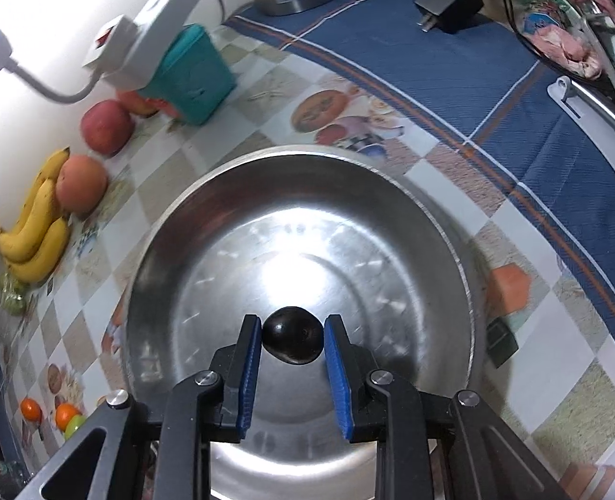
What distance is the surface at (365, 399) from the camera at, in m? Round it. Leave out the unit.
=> 0.07
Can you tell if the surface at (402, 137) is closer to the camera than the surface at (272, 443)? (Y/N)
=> N
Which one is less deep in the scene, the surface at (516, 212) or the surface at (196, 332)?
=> surface at (516, 212)
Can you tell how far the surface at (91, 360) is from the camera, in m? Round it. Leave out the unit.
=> 0.23
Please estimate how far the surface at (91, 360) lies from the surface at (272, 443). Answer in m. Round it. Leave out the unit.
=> 0.21
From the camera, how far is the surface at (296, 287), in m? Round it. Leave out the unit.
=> 0.19
